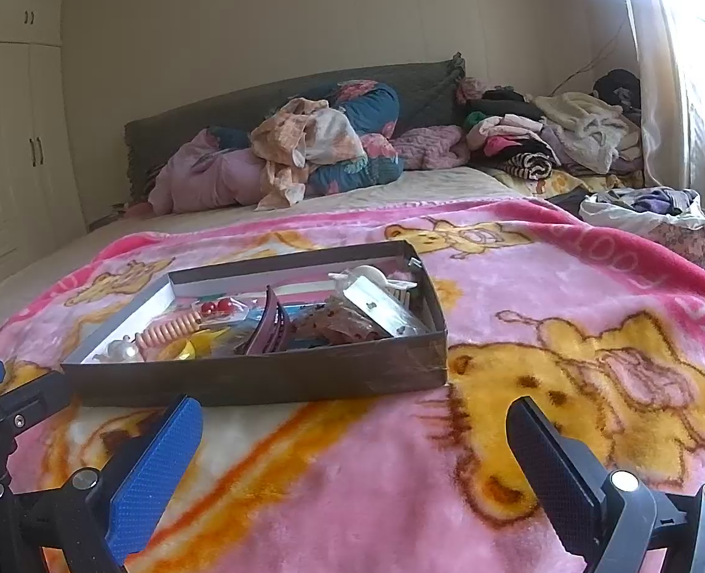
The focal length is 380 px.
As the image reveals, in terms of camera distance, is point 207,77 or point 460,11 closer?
point 460,11

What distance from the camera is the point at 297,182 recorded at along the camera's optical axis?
123.1 cm

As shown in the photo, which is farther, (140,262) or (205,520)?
(140,262)

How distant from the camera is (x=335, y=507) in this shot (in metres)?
0.160

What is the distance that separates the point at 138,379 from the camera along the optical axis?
0.233 metres

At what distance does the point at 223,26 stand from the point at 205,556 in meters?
2.714

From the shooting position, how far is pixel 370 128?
1365mm

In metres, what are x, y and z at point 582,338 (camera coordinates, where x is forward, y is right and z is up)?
(0.253, 0.179, -0.040)

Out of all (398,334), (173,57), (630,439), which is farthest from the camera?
(173,57)

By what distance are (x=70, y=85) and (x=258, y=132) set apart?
2327mm

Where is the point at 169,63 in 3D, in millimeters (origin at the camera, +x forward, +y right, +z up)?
(2051, -1259, 1546)

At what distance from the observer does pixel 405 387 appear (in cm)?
23.2

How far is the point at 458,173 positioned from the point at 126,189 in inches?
91.92

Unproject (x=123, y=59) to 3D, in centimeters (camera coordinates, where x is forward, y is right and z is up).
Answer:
(202.7, -168.2, 168.1)

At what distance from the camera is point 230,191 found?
1.343m

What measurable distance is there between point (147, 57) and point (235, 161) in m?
1.707

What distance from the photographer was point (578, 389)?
0.650 ft

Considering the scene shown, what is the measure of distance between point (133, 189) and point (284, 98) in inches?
45.70

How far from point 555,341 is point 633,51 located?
2027 millimetres

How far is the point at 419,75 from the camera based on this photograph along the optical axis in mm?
1889

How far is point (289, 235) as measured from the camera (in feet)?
2.174

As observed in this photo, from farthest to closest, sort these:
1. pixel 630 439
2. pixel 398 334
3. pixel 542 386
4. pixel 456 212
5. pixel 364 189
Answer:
pixel 364 189, pixel 456 212, pixel 398 334, pixel 542 386, pixel 630 439

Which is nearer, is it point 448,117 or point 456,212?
point 456,212
